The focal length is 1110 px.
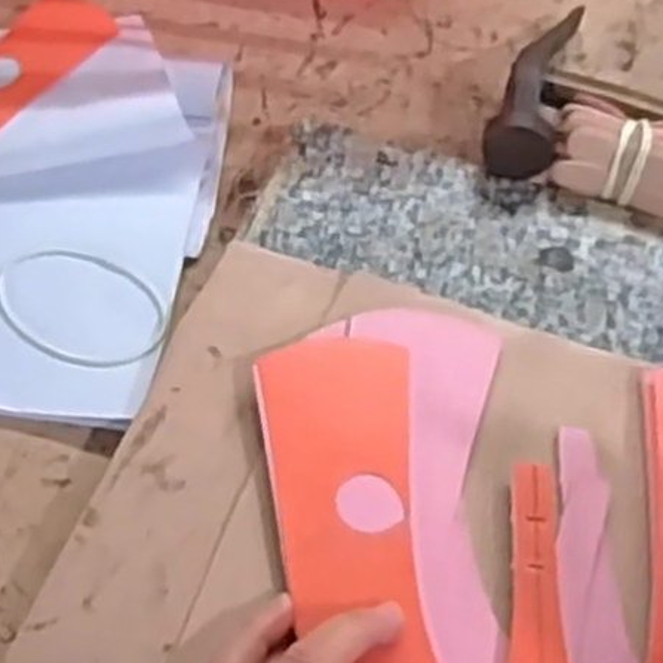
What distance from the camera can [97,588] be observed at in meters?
0.439

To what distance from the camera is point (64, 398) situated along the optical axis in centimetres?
50.0

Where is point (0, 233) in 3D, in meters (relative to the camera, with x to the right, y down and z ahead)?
(-0.163, -0.048, 0.535)

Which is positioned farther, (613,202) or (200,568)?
(613,202)

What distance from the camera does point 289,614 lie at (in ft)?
1.403

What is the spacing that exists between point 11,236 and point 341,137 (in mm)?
174

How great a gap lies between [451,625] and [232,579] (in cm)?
8.4

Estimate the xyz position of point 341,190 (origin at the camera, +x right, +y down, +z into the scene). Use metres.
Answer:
(0.005, -0.069, 0.542)

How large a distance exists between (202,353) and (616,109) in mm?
233

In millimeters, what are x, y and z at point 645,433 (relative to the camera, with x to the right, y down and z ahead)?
(126, 40, 472)

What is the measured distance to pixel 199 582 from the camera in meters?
0.442

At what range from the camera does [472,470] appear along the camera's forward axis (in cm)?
46.3

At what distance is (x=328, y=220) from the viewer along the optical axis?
1.753ft

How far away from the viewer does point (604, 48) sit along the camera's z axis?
2.022 ft

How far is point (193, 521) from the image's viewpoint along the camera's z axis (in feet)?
1.489

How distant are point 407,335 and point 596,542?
4.37 inches

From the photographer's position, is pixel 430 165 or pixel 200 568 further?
pixel 430 165

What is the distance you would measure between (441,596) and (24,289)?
236 millimetres

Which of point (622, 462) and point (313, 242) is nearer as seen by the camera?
point (622, 462)

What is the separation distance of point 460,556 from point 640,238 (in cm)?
18.1

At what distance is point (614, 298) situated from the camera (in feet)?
1.686
